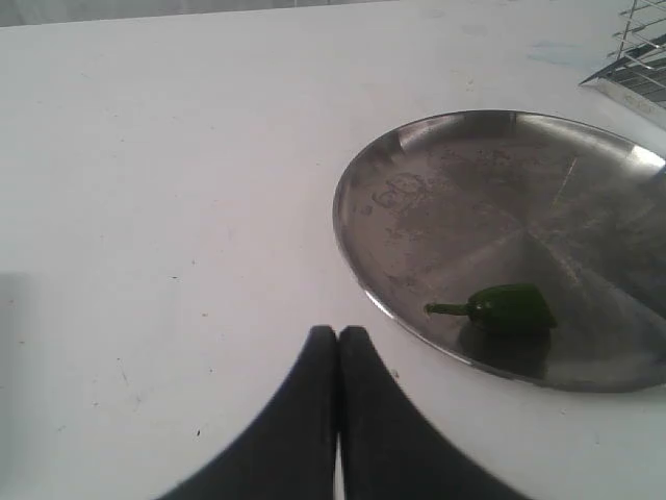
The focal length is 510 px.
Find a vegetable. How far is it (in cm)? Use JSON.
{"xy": [516, 307], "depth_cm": 26.7}
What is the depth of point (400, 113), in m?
0.464
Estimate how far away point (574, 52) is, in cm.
56.7
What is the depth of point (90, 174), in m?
0.390
